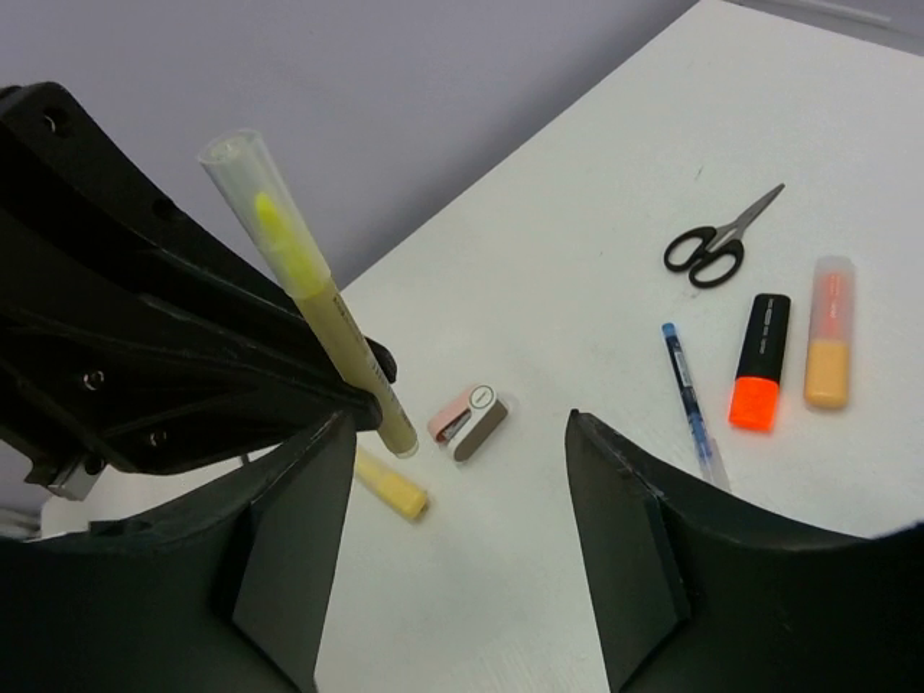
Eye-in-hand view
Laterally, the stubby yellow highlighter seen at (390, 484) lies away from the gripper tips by 5.6cm left.
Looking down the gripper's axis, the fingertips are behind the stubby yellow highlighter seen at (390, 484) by 13.8cm.
